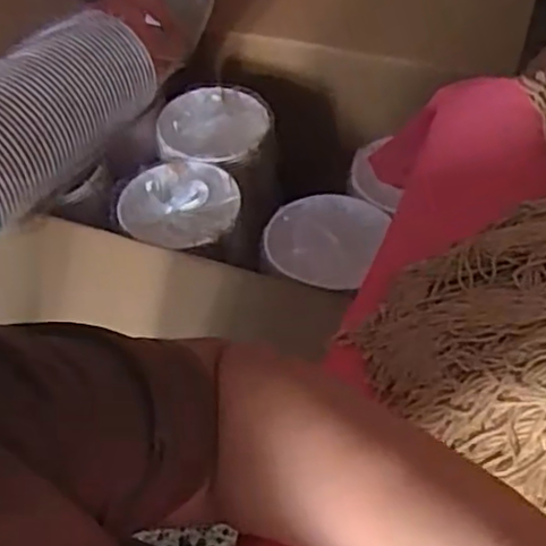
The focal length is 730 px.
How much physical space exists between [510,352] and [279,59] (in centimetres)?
91.0

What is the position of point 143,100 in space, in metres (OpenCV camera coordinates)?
(-0.178, -0.237, 0.994)

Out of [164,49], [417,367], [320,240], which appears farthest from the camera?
[164,49]

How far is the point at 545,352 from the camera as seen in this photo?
399 mm

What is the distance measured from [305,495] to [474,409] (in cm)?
13.2

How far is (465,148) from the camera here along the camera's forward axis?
58.4 cm

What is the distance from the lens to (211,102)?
110.8 cm

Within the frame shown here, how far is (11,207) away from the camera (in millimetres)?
913

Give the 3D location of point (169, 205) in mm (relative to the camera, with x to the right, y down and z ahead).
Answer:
(-142, -93, 997)

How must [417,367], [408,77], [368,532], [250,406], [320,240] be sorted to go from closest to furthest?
[368,532], [250,406], [417,367], [320,240], [408,77]

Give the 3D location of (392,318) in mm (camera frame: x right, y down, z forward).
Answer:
(72, 28, 447)

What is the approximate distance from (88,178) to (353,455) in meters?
0.786

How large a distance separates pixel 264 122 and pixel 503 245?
66.8cm

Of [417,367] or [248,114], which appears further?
[248,114]

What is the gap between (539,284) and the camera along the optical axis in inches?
16.84

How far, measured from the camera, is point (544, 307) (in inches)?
16.44

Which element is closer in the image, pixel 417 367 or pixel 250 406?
pixel 250 406

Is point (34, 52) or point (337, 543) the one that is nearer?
point (337, 543)

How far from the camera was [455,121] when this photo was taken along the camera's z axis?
59.6 centimetres

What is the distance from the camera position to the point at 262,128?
3.515ft

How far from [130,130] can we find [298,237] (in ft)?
1.105

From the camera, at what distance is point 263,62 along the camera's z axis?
1223 mm

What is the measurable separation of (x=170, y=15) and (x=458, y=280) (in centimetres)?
73.7
